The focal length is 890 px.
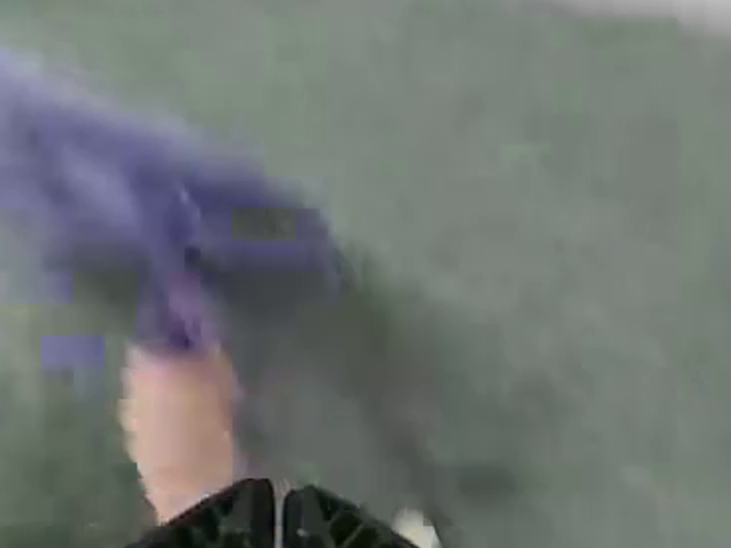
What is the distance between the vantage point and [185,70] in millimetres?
394

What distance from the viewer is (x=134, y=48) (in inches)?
15.97

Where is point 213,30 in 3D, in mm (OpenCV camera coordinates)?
(-69, -110, 416)

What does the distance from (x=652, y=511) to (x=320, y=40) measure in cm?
25.7

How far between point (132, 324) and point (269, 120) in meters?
0.116

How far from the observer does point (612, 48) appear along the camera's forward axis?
40.4 centimetres

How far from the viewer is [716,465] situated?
0.837ft

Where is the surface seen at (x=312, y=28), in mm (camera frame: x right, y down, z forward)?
(-24, -111, 418)

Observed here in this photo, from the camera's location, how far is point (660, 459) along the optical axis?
0.841 feet

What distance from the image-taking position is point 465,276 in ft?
1.007

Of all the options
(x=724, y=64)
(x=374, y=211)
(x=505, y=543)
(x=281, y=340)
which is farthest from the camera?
(x=724, y=64)

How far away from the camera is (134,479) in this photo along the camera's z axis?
0.827 ft

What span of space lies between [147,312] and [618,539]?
0.533ft

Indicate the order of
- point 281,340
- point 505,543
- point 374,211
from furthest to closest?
point 374,211 → point 281,340 → point 505,543

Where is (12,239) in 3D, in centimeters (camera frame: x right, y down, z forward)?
(-12.6, -1.2, 32.0)

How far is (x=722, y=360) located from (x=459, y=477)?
95 mm

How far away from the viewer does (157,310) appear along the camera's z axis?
29.5cm

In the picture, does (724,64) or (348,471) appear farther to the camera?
(724,64)

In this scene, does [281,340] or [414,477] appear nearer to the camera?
[414,477]

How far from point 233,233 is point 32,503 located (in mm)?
118

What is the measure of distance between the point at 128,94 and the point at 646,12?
0.237 metres

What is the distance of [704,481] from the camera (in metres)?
0.251

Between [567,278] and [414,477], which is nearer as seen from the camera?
[414,477]
